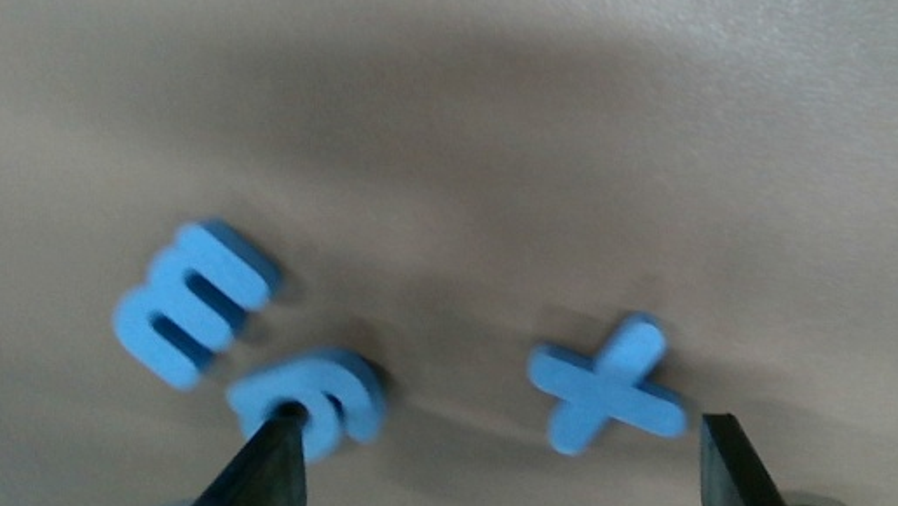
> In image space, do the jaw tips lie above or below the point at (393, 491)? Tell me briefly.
The jaw tips appear above the point at (393, 491) in the shot.
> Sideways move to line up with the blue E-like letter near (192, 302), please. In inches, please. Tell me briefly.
Estimate: 2.8 in to the left.
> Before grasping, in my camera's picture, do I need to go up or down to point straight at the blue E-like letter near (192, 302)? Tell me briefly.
Up, toward the blue E-like letter near (192, 302).
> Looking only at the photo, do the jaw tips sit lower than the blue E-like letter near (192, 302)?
Yes.
